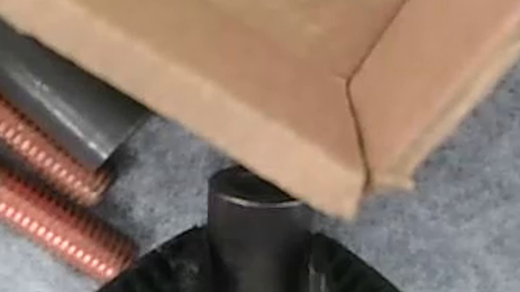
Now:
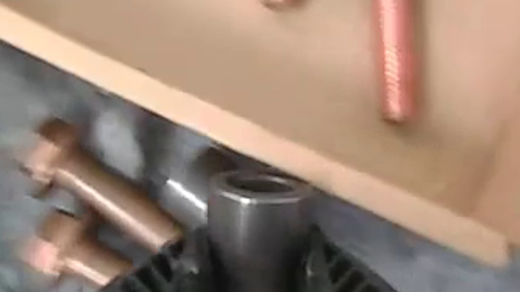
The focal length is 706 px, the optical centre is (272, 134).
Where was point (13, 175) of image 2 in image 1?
out of view
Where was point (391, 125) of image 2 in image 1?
out of view
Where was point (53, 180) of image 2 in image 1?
out of view
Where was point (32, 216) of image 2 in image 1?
out of view
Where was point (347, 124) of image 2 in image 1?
out of view
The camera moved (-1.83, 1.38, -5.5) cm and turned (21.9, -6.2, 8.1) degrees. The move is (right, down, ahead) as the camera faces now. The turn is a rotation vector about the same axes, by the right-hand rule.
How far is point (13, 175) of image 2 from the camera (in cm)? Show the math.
In image 1: out of view, so can't triangulate
Depth ≈ 17.9 cm
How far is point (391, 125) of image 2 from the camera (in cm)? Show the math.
In image 1: out of view, so can't triangulate
Depth ≈ 17.3 cm
